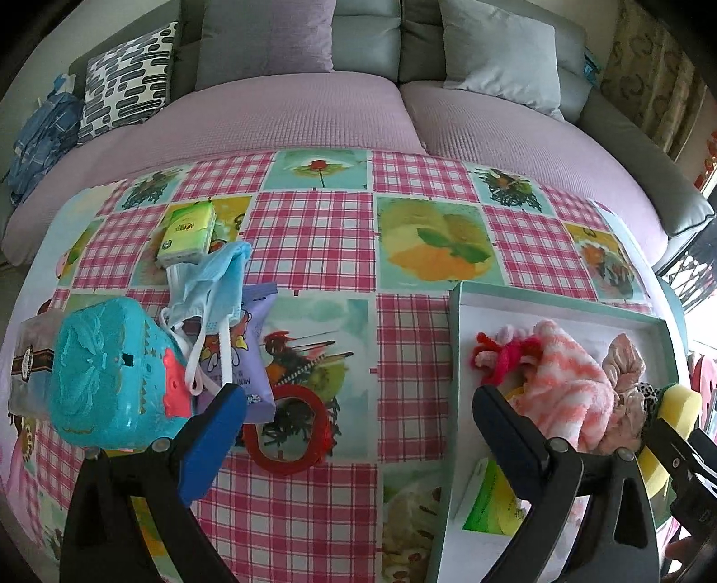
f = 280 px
Which one is farther, camera-wise: the purple pack seen at (x=251, y=355) or the sofa seen at (x=291, y=115)?
1) the purple pack
2) the sofa
2) the sofa
What depth would a depth sensor at the camera report for pixel (x=464, y=92)?
1) 117.0cm
2) 38.0cm
3) 55.2cm
4) 80.4cm
3) 55.2cm
How far away does the face mask seen at (x=214, y=287) sit from the point where this was shot?
1) 30.5cm
2) 16.3cm
2) 16.3cm
